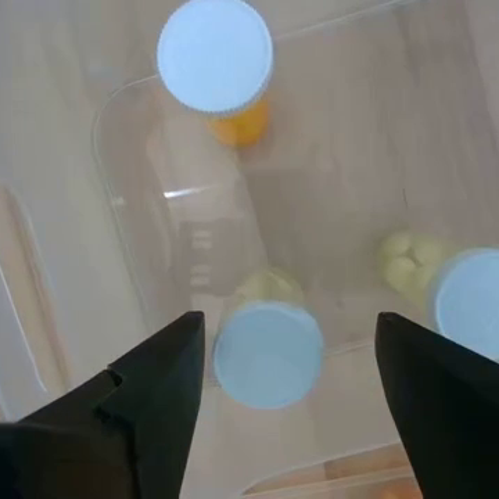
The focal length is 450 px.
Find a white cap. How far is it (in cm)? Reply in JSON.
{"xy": [215, 42], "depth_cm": 9.8}
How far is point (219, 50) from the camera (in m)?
0.098
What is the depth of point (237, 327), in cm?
10.5
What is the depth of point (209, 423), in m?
0.179
